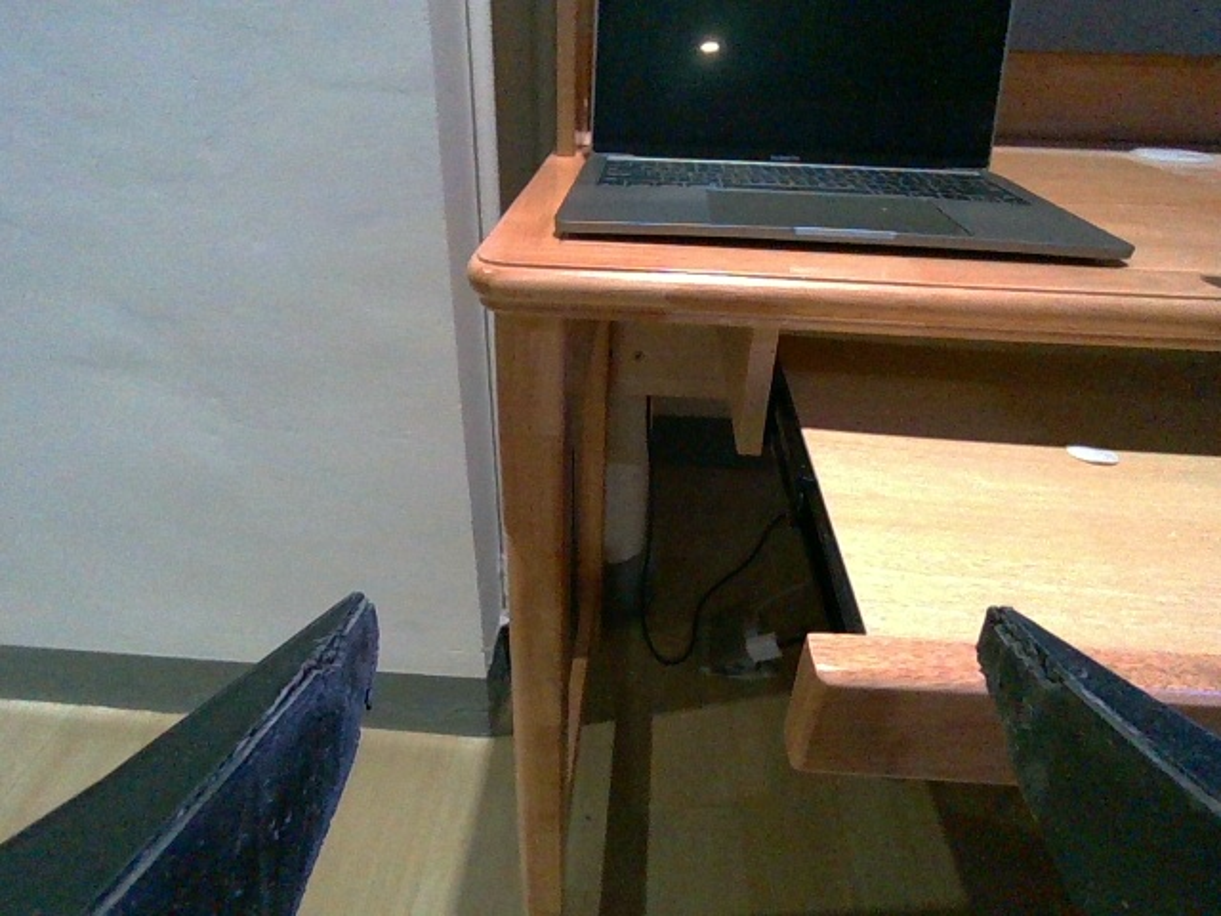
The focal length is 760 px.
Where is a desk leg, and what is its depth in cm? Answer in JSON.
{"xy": [531, 344], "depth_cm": 39.3}
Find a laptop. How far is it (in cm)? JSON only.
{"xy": [722, 147], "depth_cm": 56.6}
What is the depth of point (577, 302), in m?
0.363
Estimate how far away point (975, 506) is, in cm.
34.0
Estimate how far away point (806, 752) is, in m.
0.246
